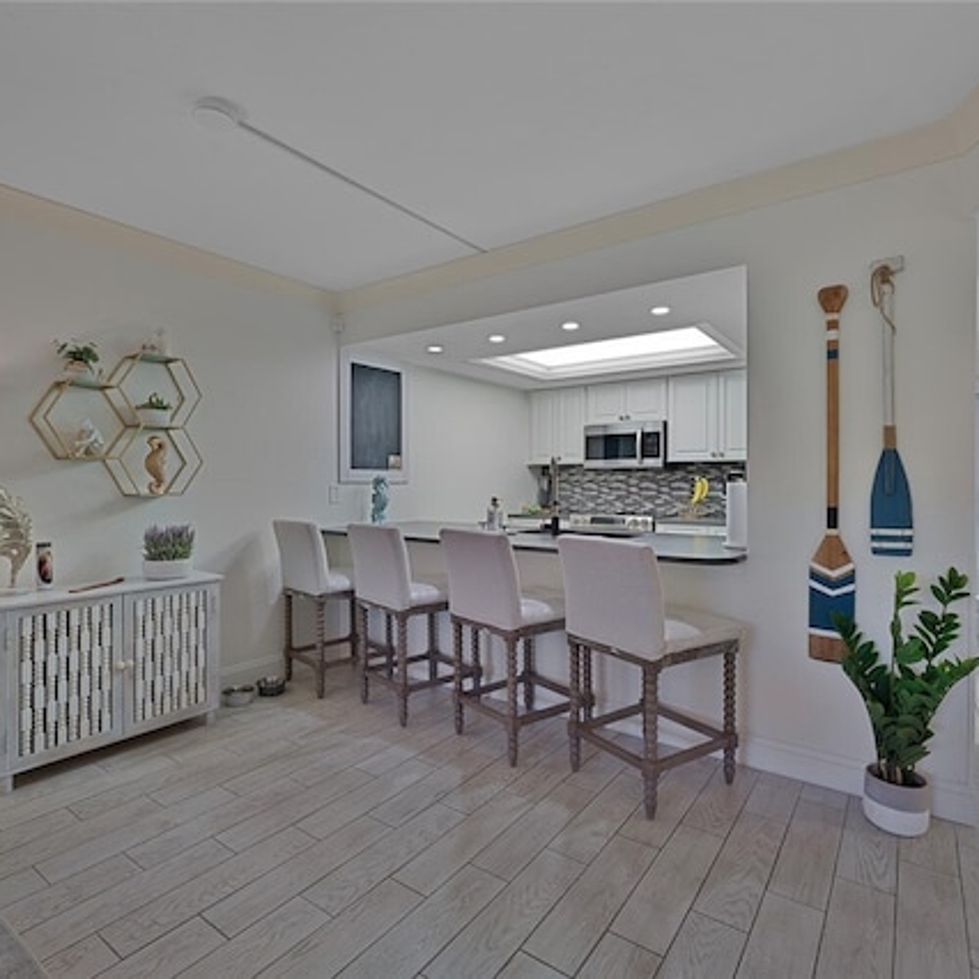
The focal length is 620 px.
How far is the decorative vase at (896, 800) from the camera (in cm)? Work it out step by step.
Edge pixels: (911, 773), (911, 838)
Real size ≈ 22.1 cm
Size in the image = 838 − 773 = 65 px
Depth = focal length × real size ÷ size in the image = 620 × 22.1 ÷ 65 = 210.8 cm
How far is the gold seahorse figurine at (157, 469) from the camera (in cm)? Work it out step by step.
Edge pixels: (155, 435), (155, 496)
Real size ≈ 31.7 cm
Size in the image = 496 − 435 = 61 px
Depth = focal length × real size ÷ size in the image = 620 × 31.7 ÷ 61 = 322.2 cm
